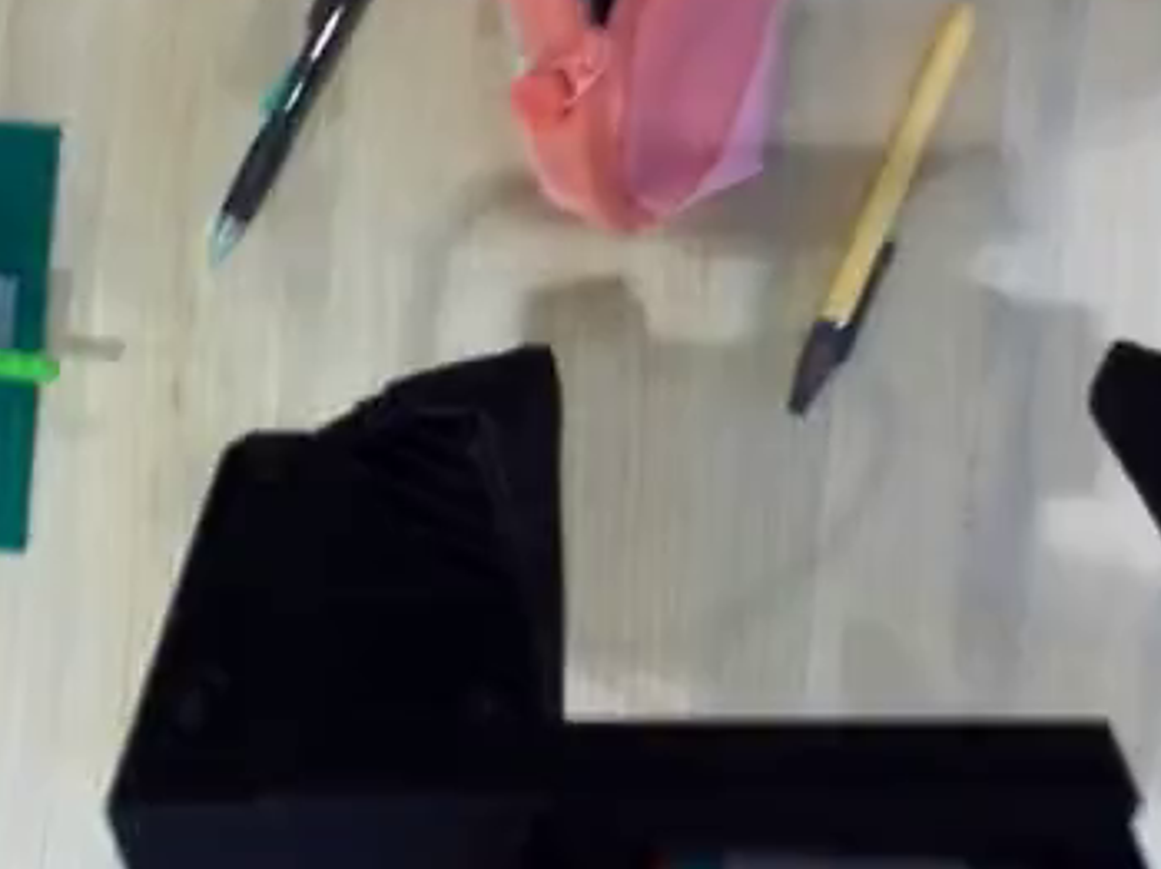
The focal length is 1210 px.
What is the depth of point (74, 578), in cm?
45.6
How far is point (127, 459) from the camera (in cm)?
45.3
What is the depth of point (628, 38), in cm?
33.0
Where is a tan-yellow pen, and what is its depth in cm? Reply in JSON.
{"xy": [834, 333], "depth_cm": 40.4}
